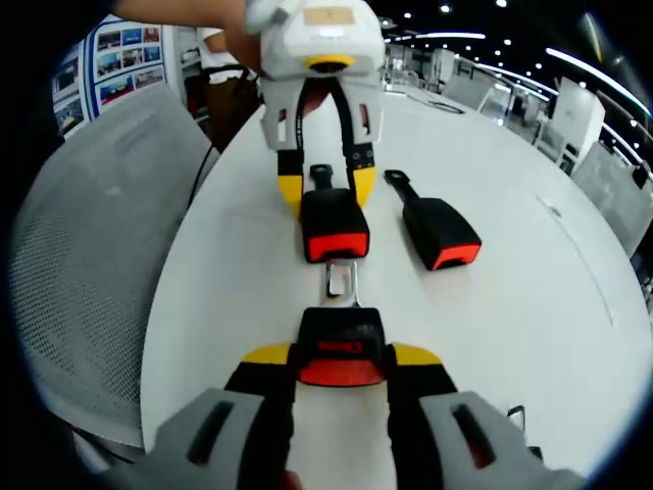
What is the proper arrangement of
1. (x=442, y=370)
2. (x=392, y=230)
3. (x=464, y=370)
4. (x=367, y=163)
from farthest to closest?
(x=392, y=230) → (x=367, y=163) → (x=464, y=370) → (x=442, y=370)

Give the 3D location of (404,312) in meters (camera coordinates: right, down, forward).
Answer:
(0.051, 0.045, 0.144)

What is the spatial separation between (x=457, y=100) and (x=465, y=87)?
6.24 inches

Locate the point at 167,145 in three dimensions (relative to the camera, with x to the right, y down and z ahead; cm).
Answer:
(-23.2, -14.6, 20.9)

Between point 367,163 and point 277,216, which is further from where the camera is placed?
point 277,216

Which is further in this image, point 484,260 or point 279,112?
point 484,260

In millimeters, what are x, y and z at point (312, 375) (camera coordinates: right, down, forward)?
(-11, 66, 100)

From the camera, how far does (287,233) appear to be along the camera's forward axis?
19.4cm

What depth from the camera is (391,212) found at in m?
0.214

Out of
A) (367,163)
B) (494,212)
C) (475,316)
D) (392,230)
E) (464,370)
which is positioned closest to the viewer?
(464,370)

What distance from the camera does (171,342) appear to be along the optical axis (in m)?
0.120

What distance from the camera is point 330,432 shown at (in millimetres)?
92

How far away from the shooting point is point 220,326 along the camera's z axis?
134 mm

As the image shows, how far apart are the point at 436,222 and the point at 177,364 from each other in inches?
9.13

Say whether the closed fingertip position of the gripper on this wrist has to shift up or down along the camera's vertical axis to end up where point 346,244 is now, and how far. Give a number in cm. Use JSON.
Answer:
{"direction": "up", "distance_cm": 6.6}

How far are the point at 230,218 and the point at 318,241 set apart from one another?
0.383 feet

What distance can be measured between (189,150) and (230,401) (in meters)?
0.346

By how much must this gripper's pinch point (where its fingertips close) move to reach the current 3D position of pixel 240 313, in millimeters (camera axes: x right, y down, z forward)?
(-72, -15, 16)

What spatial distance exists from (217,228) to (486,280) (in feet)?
0.874

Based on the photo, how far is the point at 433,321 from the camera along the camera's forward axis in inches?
5.45

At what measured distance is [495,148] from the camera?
16.56 inches

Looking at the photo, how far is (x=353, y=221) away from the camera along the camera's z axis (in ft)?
0.523

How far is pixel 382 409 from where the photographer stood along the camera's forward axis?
0.101 meters

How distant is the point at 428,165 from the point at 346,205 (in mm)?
204

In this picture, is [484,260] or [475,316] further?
[484,260]

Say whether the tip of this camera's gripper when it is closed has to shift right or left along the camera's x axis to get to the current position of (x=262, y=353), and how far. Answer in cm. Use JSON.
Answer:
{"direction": "left", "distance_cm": 3.7}

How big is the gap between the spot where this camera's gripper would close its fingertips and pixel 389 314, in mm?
43
